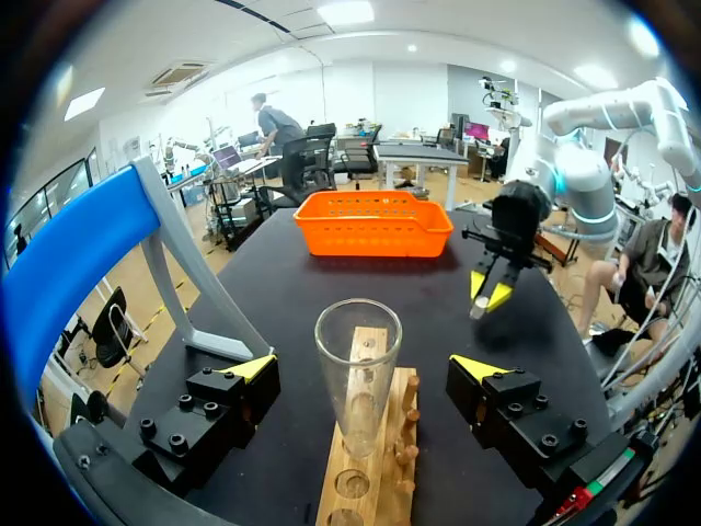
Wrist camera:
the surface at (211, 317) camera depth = 33.1 centimeters
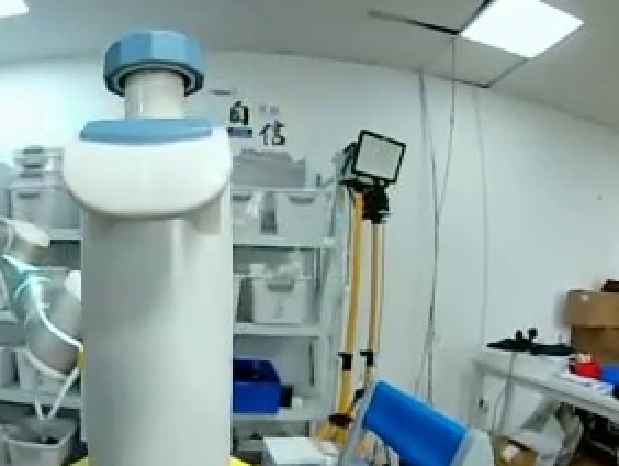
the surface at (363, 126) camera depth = 297.9 centimeters
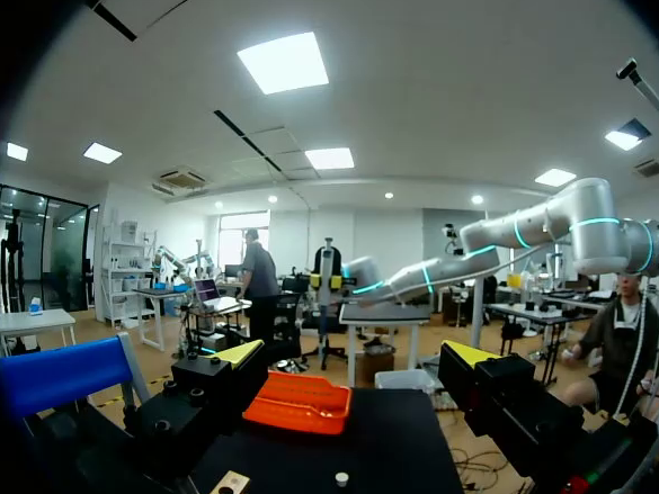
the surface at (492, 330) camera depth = 344.5 centimeters
